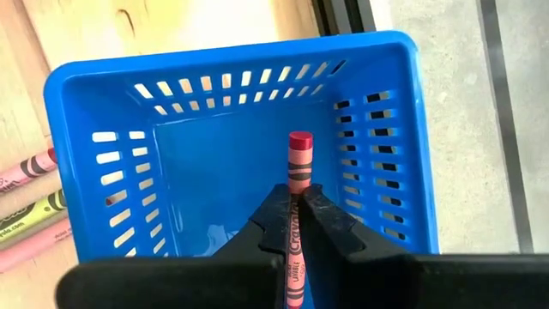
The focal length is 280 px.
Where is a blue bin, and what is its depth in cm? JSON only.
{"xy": [172, 123], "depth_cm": 13.1}
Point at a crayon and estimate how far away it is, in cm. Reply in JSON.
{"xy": [40, 163], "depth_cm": 11.9}
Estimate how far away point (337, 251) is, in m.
0.064
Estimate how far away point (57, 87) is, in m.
0.073
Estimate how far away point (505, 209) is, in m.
1.197
